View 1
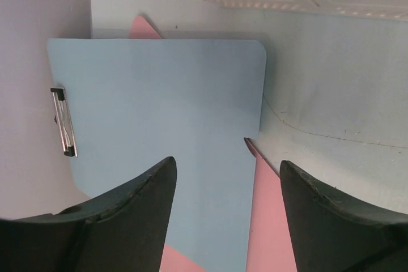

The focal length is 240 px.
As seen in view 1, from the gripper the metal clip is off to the left.
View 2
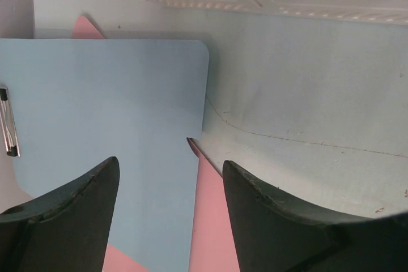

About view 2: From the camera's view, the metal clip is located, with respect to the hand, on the left.
